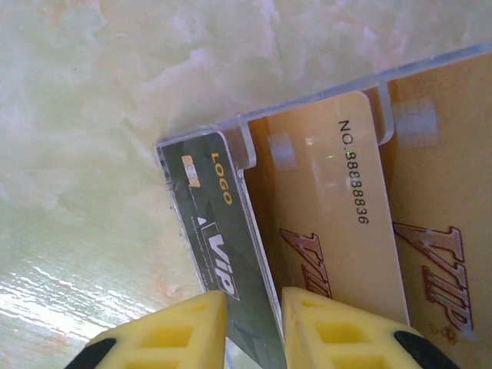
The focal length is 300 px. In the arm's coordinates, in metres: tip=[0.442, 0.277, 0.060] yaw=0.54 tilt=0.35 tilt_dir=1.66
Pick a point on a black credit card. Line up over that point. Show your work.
Black credit card: at (223, 231)
Going straight down, the gripper lands at: (253, 302)
Error right in the picture ~ -0.008 m
Error up in the picture ~ 0.021 m
Picture right, in the arm's axes = (cos(yaw), sin(yaw)) = (cos(0.54), sin(0.54)) = (0.858, 0.514)
Picture up, in the arm's axes = (-sin(yaw), cos(yaw)) = (-0.514, 0.858)
Move = error right * picture right + error up * picture up = -0.008 * (0.858, 0.514) + 0.021 * (-0.514, 0.858) = (-0.018, 0.014) m
Goal = tip + move = (0.442, 0.277) + (-0.018, 0.014) = (0.424, 0.291) m
Distance to move = sqrt((-0.018)**2 + 0.014**2) = 0.023 m
Lined up to begin with (within 0.02 m)? 0.023 >= 0.02, so no
